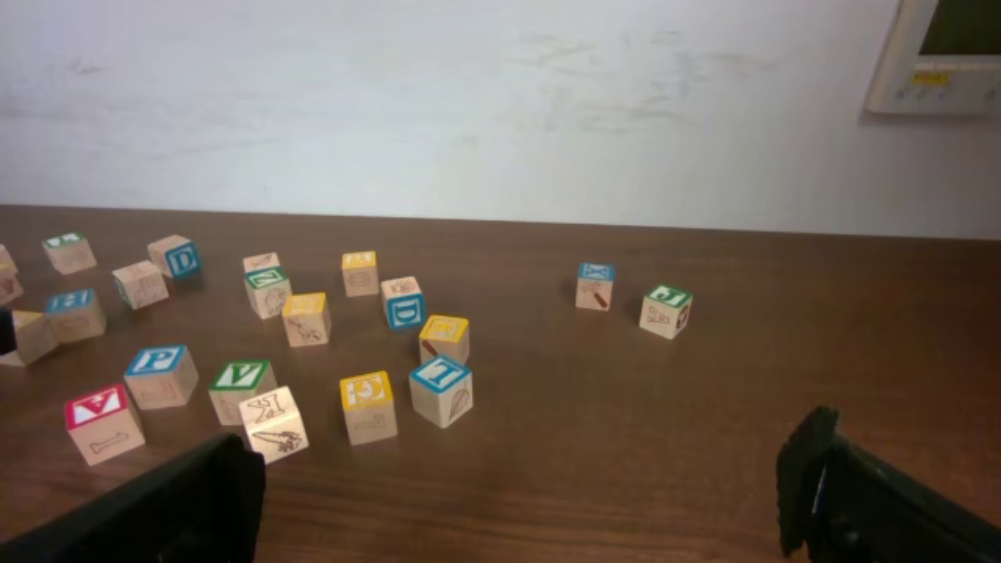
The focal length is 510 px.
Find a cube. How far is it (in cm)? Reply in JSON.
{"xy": [102, 419], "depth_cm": 30.2}
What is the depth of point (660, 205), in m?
0.612
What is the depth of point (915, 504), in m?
0.065
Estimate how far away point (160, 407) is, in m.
0.348
